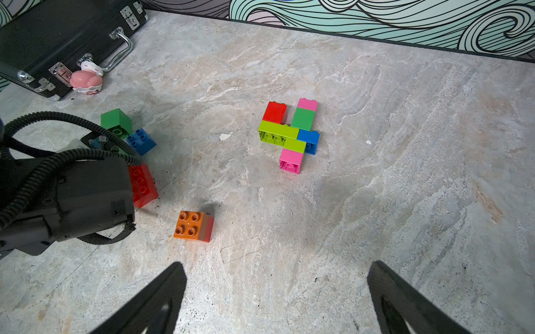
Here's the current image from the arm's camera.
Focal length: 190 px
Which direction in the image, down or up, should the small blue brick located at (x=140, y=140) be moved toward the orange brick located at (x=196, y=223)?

Down

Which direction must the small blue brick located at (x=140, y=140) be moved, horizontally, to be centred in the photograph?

Right

